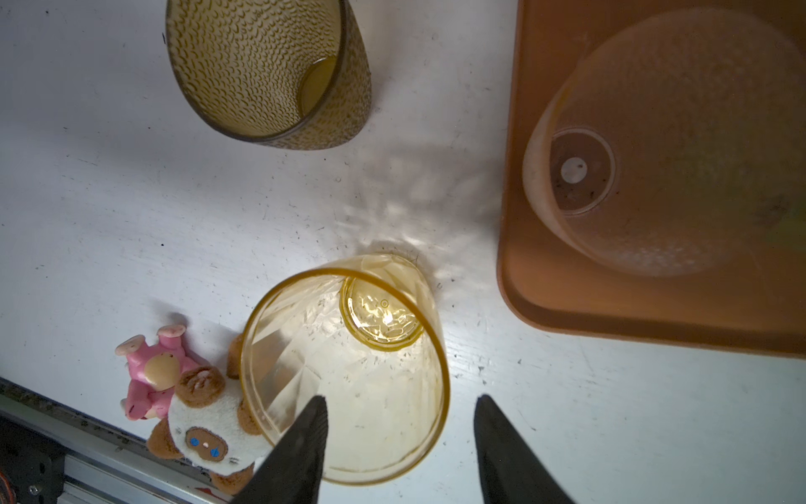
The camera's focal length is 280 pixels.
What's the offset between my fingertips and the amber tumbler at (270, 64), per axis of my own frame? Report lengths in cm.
Left 7.0 cm, up 10.2 cm and forward 12.1 cm
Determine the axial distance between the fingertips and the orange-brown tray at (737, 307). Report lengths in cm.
6.5 cm
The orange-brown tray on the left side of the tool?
No
